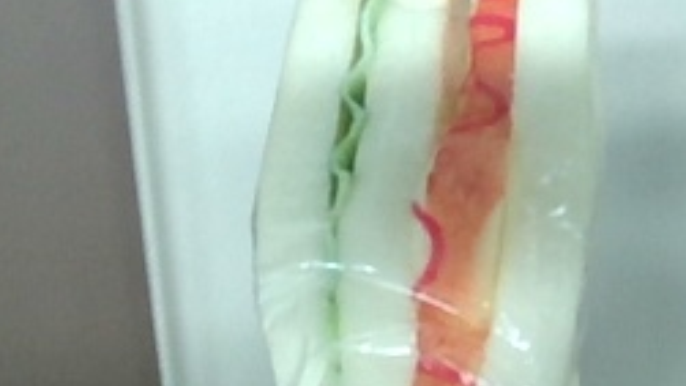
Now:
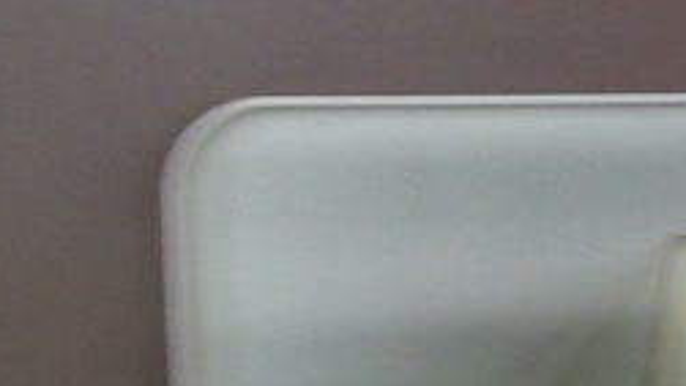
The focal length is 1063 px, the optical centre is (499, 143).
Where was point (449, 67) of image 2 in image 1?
out of view
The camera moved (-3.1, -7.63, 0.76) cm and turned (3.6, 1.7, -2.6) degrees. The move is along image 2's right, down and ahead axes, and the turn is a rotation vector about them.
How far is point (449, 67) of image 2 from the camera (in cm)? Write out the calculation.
Match in image 1: out of view, so can't triangulate
Depth by eye ~ 37.5 cm
